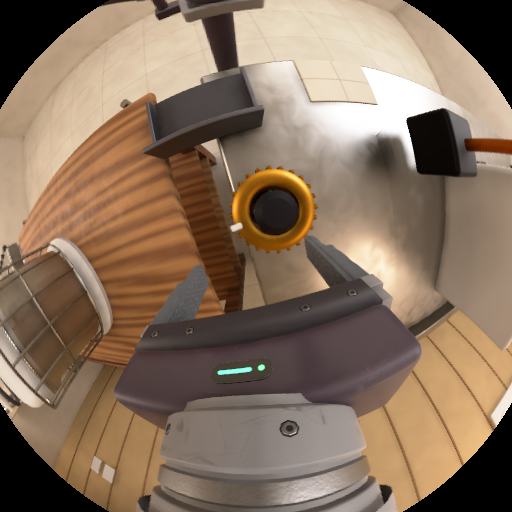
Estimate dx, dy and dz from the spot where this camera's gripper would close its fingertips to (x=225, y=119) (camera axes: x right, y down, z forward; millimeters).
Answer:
(-42, -203, 16)

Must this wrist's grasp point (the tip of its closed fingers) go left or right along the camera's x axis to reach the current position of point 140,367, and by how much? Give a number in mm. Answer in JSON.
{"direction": "left", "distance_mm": 44}

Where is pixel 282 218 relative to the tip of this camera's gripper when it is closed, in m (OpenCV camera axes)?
(0.032, -0.049, 0.015)

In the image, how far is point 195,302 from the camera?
5.72 inches

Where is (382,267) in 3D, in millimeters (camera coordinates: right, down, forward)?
(331, 30, 384)

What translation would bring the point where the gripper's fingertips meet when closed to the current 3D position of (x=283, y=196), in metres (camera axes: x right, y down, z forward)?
(0.033, -0.073, 0.008)

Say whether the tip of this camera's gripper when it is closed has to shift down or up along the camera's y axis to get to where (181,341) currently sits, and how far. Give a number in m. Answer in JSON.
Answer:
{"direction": "down", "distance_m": 0.030}

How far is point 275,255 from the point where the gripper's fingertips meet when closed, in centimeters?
18.3

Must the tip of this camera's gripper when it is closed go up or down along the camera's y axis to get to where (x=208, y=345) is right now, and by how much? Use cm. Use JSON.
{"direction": "down", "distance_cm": 2.8}

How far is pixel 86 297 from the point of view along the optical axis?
1.111 feet

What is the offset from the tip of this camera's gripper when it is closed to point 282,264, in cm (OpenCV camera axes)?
(5.8, 1.3, 18.6)

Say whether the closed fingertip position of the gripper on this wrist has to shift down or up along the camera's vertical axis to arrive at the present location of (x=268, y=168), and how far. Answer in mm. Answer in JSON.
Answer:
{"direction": "up", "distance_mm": 114}

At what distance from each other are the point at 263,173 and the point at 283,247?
0.10m

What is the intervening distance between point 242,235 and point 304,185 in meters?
0.10

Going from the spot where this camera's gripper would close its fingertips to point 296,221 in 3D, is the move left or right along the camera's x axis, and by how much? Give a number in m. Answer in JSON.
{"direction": "right", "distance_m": 0.055}

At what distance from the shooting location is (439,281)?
386 millimetres

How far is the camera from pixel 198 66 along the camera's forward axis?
727 millimetres

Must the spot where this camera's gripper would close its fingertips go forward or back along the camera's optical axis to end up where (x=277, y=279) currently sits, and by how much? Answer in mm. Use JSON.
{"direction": "forward", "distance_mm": 199}

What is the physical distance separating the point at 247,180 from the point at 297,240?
10.2 centimetres

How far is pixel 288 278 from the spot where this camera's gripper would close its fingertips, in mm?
216
